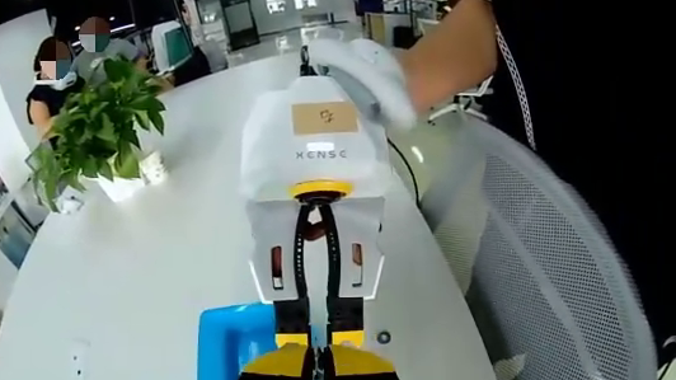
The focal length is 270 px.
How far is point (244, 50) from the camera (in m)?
4.049
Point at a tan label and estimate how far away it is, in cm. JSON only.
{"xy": [313, 118], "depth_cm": 9.8}
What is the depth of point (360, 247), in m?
0.160
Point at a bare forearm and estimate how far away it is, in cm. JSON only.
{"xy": [454, 45], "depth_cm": 21.0}
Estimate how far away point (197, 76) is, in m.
1.515
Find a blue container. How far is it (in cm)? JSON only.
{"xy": [236, 334], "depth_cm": 29.4}
